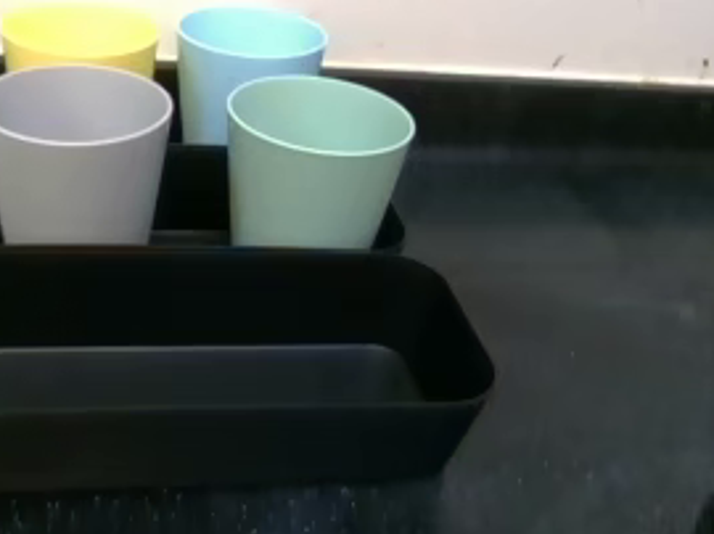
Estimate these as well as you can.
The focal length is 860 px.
Physically speaking, which is wider, the green cup @ (323,189) or the tray @ (6,366)?

The tray.

Pick the tray @ (6,366) as your reference: is the green cup @ (323,189) to the left or to the right in the frame?

Right.

With the tray @ (6,366) as the fixed target, is the green cup @ (323,189) moved down or up in the image?

Down.

